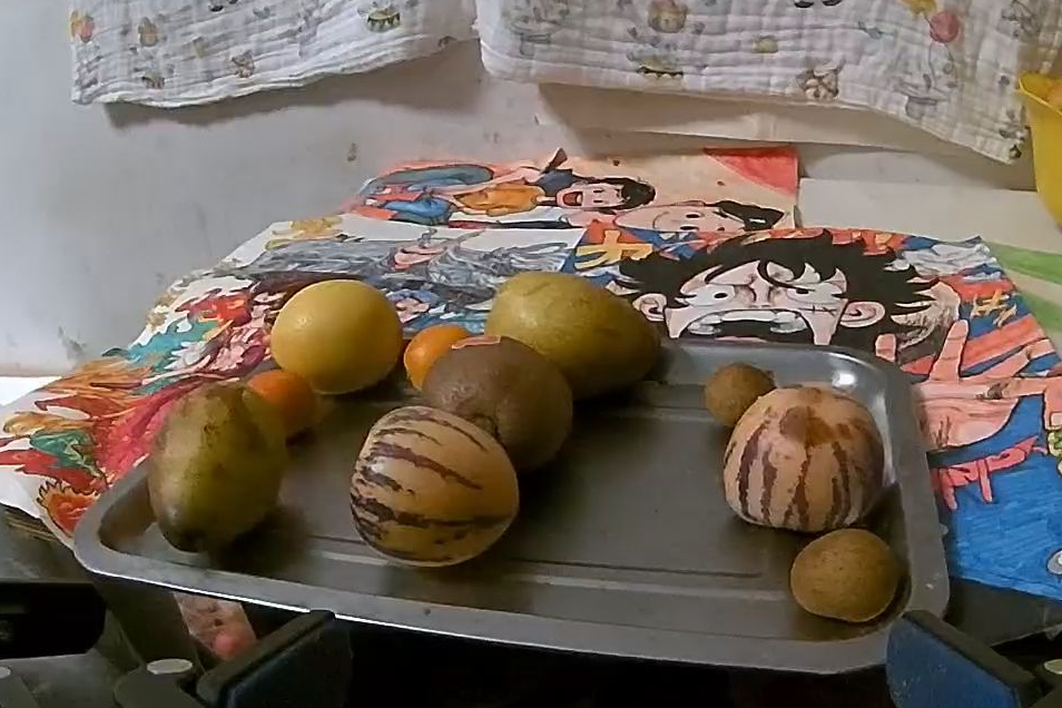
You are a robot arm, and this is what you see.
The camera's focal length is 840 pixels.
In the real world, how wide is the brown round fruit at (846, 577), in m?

0.031

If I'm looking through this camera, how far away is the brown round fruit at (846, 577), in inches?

8.6

